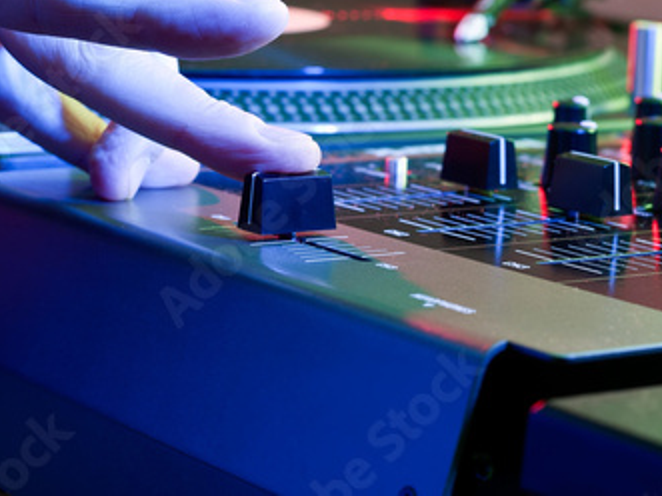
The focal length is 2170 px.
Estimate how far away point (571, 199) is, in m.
0.912
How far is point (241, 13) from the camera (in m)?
0.760
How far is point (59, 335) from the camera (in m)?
0.903
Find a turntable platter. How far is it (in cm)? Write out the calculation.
Location: (415, 69)
Opposite edges: (183, 69), (623, 69)
Apparent size = 623 - 183 = 440 px
Physical size ≈ 25.0 cm
Depth = focal length · physical size / apparent size = 2170 · 25.0 / 440 = 123.3 cm
